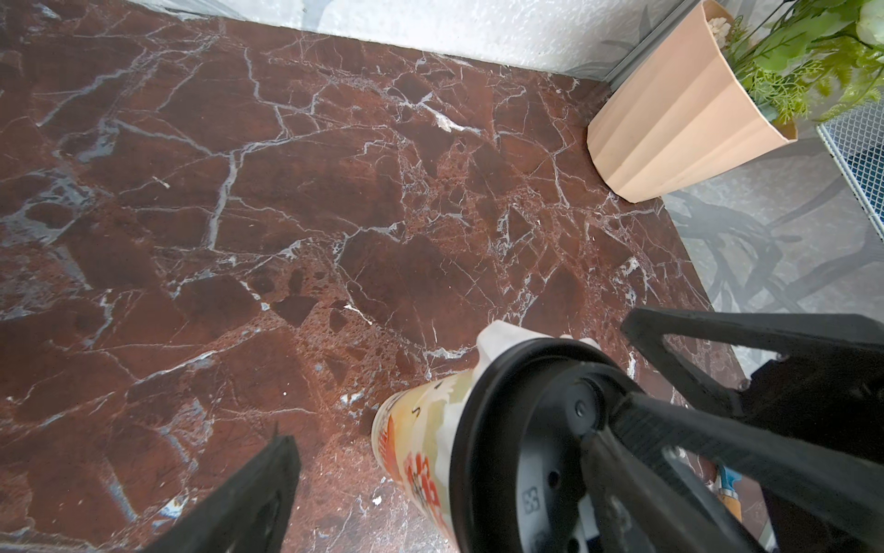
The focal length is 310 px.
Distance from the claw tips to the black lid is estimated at 3.6 centimetres.
